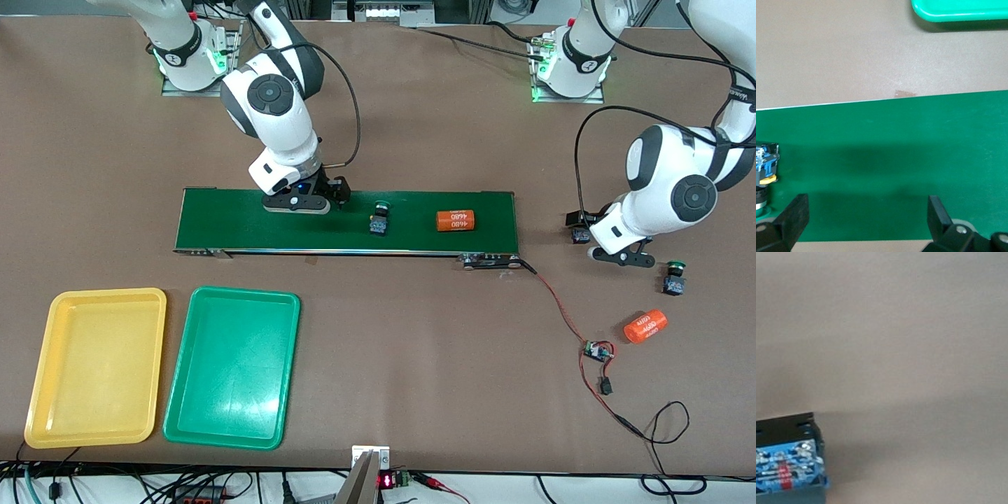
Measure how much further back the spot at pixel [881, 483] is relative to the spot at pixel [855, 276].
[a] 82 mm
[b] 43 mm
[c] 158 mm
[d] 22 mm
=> b
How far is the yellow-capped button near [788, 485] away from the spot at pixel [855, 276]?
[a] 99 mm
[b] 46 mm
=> a
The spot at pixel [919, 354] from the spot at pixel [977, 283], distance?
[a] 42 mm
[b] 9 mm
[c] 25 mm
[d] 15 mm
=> a
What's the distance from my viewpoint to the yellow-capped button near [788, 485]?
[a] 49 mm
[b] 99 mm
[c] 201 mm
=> c
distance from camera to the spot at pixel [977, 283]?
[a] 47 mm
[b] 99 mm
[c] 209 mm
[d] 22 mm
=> c
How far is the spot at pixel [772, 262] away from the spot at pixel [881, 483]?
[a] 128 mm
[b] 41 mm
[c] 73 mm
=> a
